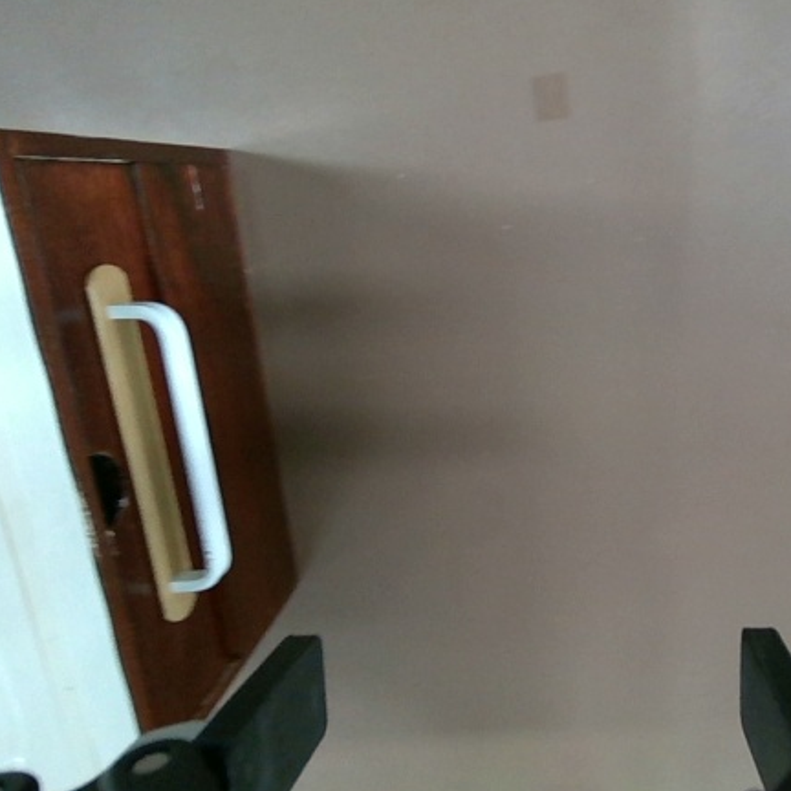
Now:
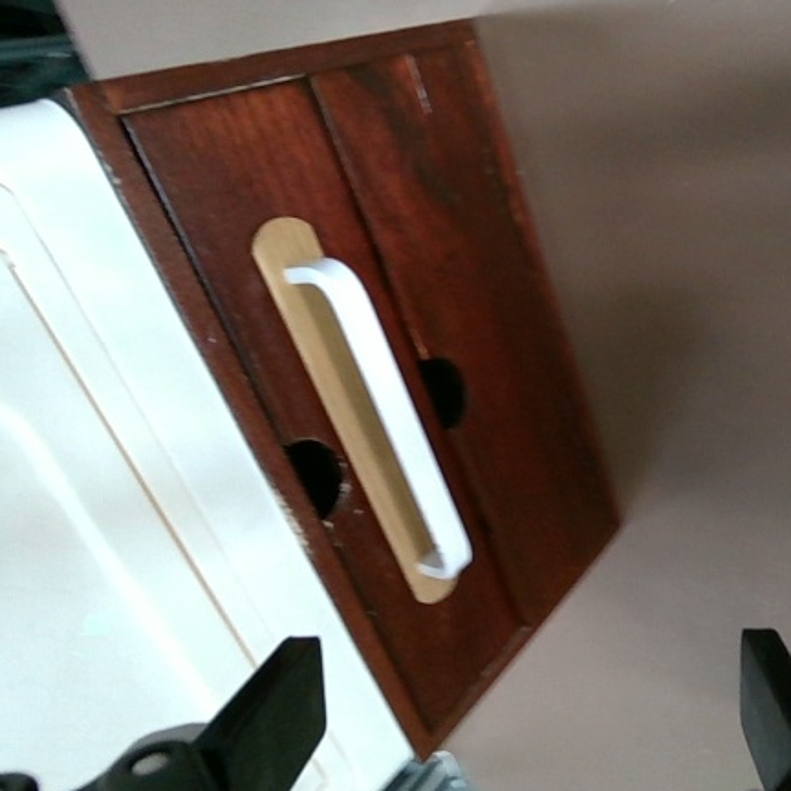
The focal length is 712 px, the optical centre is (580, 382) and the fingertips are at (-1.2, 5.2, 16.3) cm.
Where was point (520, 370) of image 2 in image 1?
[243, 428]
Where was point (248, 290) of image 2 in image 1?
[79, 317]
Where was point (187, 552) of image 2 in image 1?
[13, 542]
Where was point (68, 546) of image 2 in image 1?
out of view
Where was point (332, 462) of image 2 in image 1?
[116, 478]
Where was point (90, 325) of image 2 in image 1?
out of view
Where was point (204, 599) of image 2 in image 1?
[17, 591]
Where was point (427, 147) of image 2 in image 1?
[198, 236]
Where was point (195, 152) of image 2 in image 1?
[56, 200]
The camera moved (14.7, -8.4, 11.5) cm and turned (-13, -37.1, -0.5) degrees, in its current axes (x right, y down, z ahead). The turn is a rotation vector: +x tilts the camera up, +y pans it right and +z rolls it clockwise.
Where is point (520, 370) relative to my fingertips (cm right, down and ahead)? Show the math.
In image 1: (243, 428)
Lens distortion: small
Without the rotation = (243, 428) rotated by (13, 37.1, 0.5) degrees = (730, 262)
Parallax in x = 730 − 520 = 210 px
Pixels from centre = 730 − 580 = 150 px
Depth = (focal length × move right − pixels from centre × move ahead) / parallax = (712 × 14.7 − 150 × 11.5) / 210 = (10466.4 − 1725) / 210 = 8741.4 / 210 = 41.6 cm
Right of the camera = (x − centre x) × depth / focal length = (520 − 580) × 41.6 / 712 = -3.5 cm
Down from the camera = (y − centre y) × depth / focal length = (370 − 382) × 41.6 / 712 = -0.7 cm
From the fingertips = (right, down, depth) − fingertips = (-3.5, -0.7, 41.6) − (-1.2, 5.2, 16.3) = (-2.3, -5.9, 25.3) cm
Between the fingers? no
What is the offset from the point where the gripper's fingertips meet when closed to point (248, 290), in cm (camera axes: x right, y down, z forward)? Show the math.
In image 1: (79, 317)
Lens distortion: small
Without the rotation = (79, 317) rotated by (13, 37.1, 0.5) degrees = (599, 169)
Parallax in x = 599 − 248 = 351 px
Pixels from centre = 599 − 580 = 19 px
Depth = (focal length × move right − pixels from centre × move ahead) / parallax = (712 × 14.7 − 19 × 11.5) / 351 = (10466.4 − 218.5) / 351 = 10247.9 / 351 = 29.2 cm
Right of the camera = (x − centre x) × depth / focal length = (248 − 580) × 29.2 / 712 = -13.6 cm
Down from the camera = (y − centre y) × depth / focal length = (290 − 382) × 29.2 / 712 = -3.8 cm
From the fingertips = (right, down, depth) − fingertips = (-13.6, -3.8, 29.2) − (-1.2, 5.2, 16.3) = (-12.4, -9.0, 12.9) cm
Between the fingers? no
